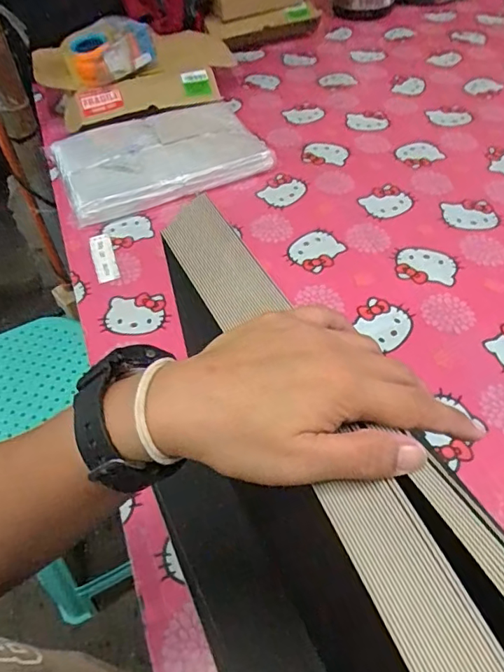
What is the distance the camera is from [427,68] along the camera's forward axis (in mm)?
1105

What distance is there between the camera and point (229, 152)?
2.832 feet

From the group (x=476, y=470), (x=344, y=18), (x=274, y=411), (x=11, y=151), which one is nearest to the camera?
(x=274, y=411)

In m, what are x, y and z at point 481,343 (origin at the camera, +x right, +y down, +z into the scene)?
(0.278, 0.009, 0.621)

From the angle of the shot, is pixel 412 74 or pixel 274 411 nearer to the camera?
pixel 274 411

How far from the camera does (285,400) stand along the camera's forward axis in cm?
21.3

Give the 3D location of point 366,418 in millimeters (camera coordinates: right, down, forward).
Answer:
(50, 36, 225)

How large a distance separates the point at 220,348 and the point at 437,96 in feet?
3.23

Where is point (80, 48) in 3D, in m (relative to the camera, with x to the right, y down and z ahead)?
(-0.327, -0.547, 0.978)

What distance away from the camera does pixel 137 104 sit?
0.95 m

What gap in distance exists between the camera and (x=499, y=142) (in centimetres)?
90.5

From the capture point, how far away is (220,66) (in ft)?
3.52

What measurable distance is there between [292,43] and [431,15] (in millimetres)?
377

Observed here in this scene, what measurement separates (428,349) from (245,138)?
1.698ft

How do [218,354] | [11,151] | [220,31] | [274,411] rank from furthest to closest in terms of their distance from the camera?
[220,31] > [11,151] > [218,354] > [274,411]

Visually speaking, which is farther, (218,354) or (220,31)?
(220,31)

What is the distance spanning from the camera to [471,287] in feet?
2.21

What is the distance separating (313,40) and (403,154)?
620mm

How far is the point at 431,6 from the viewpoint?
133.5 centimetres

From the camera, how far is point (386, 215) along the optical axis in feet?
2.58

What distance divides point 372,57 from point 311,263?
2.303 feet

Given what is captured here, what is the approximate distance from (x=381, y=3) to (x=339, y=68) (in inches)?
13.49

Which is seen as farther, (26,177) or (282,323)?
(26,177)
